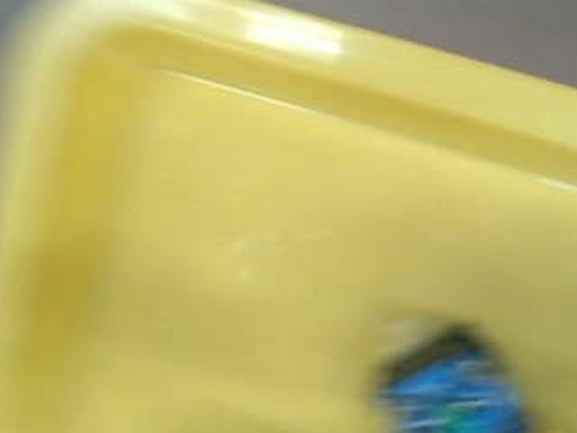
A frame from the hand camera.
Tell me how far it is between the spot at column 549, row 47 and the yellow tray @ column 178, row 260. About 0.131 m
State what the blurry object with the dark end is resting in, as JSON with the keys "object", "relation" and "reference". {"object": "blurry object with a dark end", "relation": "in", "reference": "yellow tray"}
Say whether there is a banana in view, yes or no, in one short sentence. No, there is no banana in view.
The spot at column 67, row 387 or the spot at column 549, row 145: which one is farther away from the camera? The spot at column 67, row 387
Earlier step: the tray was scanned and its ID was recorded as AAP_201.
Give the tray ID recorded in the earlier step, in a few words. AAP_201
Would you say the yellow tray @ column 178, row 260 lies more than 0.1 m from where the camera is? Yes
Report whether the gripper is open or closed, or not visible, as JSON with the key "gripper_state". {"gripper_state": "not visible"}
